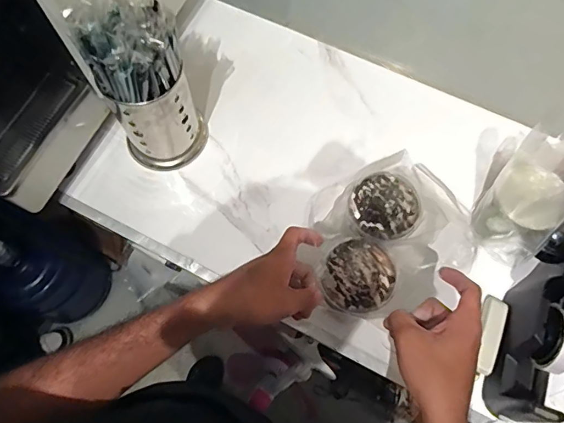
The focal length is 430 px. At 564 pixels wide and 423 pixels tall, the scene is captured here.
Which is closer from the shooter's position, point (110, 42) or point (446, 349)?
point (446, 349)

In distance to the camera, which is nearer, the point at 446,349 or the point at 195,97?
the point at 446,349

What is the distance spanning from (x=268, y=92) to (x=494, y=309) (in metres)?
0.493

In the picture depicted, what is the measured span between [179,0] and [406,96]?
0.427 metres

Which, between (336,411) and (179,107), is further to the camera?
(336,411)

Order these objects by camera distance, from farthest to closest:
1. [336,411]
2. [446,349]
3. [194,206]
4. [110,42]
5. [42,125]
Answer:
[336,411] → [194,206] → [42,125] → [110,42] → [446,349]

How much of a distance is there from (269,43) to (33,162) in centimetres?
44.7

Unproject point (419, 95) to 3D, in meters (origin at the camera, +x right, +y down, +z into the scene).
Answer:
(0.243, -0.205, 0.771)

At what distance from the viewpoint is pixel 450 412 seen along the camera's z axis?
345 millimetres

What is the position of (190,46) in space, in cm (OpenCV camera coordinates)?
(-17.0, -30.6, 79.8)

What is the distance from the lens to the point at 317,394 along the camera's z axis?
1281mm

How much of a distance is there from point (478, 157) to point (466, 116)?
0.260 feet

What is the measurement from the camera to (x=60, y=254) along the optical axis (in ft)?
3.501

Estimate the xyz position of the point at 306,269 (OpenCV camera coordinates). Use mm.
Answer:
(25, 61, 457)

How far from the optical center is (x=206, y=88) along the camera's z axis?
0.767 m

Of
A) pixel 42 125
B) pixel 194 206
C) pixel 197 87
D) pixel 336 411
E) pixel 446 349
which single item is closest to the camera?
pixel 446 349

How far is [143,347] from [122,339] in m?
0.019

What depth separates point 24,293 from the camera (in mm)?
1024

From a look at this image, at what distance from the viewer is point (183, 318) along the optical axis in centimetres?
38.1

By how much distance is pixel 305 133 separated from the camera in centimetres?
73.7

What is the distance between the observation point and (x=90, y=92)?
2.104 feet

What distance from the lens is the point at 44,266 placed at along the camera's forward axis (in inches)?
41.19

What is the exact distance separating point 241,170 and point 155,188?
0.144 metres
